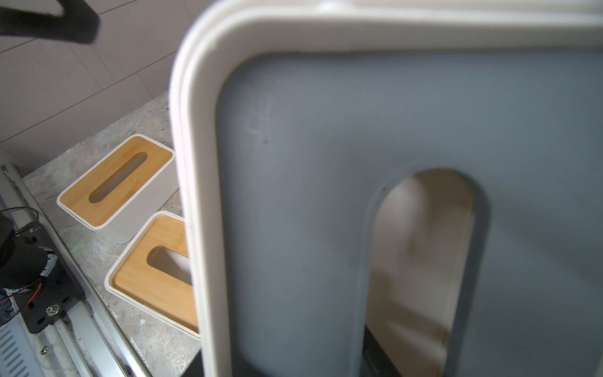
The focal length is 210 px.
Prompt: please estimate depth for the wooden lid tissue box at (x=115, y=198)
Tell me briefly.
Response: Close to 363 millimetres.

